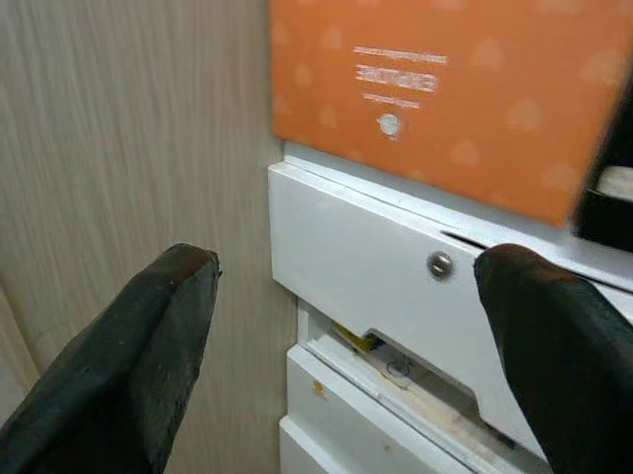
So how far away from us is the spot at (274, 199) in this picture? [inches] 18.3
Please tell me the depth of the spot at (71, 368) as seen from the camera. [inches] 2.2
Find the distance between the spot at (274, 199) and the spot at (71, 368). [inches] 16.3
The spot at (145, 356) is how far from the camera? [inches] 2.4
